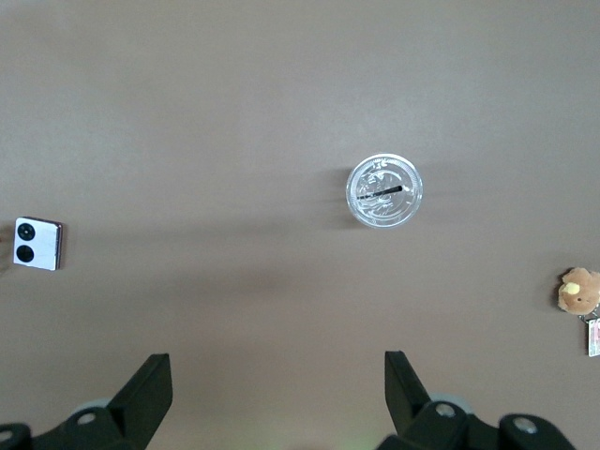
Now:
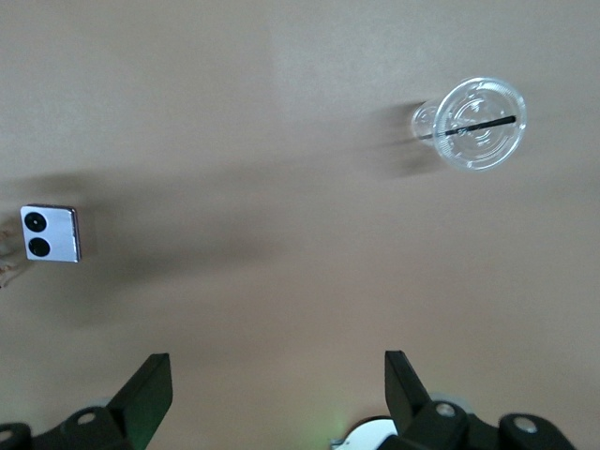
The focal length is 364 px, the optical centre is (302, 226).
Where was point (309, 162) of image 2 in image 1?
[262, 208]
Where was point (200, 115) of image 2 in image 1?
[176, 160]
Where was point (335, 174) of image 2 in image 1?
[283, 221]
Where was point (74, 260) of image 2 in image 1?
[52, 268]
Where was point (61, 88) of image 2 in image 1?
[68, 126]
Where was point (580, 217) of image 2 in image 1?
[500, 283]
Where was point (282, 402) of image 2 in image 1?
[219, 428]
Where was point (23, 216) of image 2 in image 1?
[17, 225]
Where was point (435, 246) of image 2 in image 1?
[368, 294]
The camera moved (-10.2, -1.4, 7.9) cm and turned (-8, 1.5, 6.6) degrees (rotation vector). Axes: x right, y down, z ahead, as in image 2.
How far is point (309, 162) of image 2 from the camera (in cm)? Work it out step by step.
Match in image 1: (262, 208)
Lens distortion: small
Without the rotation = (262, 208) rotated by (8, -1.5, -6.6) degrees = (247, 162)
Disparity in x = 247 - 309 = -62 px
Pixels from centre = 247 - 302 = -55 px
Depth = (focal length * move right - pixels from centre * move ahead) / disparity = (364 * (-10.2) - (-55) * 7.9) / (-62) = (-3712.8 - (-434.5)) / (-62) = -3278.3 / (-62) = 52.9 cm
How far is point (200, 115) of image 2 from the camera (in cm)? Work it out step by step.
Match in image 1: (176, 160)
Lens distortion: small
Without the rotation = (176, 160) rotated by (8, -1.5, -6.6) degrees = (151, 121)
Disparity in x = 151 - 200 = -49 px
Pixels from centre = 151 - 302 = -151 px
Depth = (focal length * move right - pixels from centre * move ahead) / disparity = (364 * (-10.2) - (-151) * 7.9) / (-49) = (-3712.8 - (-1192.9)) / (-49) = -2519.9 / (-49) = 51.4 cm
